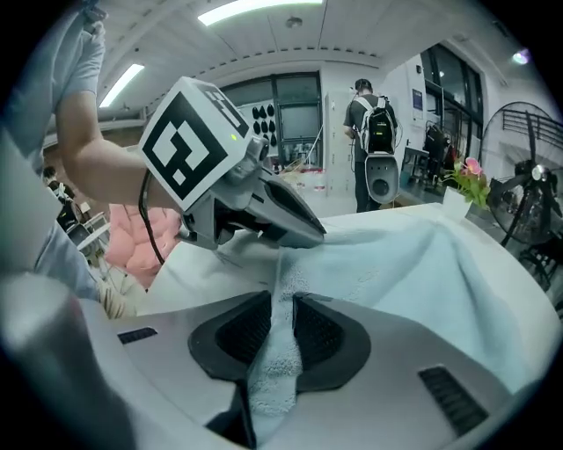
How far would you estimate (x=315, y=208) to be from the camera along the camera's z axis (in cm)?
200.2

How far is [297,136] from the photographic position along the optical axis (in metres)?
2.464

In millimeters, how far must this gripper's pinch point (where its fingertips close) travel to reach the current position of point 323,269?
62

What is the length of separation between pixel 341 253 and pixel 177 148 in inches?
7.35

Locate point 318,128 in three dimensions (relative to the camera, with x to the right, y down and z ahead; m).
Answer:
(0.753, -2.049, 2.319)

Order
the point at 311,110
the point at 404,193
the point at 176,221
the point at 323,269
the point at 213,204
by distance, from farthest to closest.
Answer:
the point at 311,110 → the point at 404,193 → the point at 176,221 → the point at 323,269 → the point at 213,204

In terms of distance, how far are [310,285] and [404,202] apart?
2326mm

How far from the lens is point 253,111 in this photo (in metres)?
2.262

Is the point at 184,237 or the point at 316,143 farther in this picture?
the point at 316,143

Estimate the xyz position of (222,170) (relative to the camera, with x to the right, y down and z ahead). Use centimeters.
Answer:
(-3.5, -3.3, 7.1)

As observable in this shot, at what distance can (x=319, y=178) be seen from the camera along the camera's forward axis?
2227 millimetres

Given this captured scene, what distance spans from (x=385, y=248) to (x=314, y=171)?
2.364 meters

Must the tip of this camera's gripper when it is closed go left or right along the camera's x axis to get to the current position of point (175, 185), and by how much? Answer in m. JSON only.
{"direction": "left", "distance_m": 0.067}

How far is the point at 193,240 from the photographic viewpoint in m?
0.143

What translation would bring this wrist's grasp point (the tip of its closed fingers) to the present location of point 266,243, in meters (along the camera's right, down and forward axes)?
(-0.016, -0.030, 0.078)

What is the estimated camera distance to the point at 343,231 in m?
0.194

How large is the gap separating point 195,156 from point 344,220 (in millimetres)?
226

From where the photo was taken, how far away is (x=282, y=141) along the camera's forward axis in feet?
8.328

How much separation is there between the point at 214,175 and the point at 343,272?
0.483ft

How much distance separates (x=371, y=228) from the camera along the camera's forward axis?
0.633 ft

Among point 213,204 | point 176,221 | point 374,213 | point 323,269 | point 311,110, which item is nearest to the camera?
point 213,204

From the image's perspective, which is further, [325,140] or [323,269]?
[325,140]

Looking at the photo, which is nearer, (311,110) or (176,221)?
(176,221)

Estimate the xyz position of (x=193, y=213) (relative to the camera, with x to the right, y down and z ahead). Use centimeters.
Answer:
(-7.0, -1.2, 9.3)

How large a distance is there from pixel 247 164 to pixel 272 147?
306.7cm

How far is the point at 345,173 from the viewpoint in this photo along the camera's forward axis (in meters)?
2.119

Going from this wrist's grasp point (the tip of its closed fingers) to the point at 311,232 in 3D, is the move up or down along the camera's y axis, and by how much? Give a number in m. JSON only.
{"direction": "up", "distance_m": 0.048}
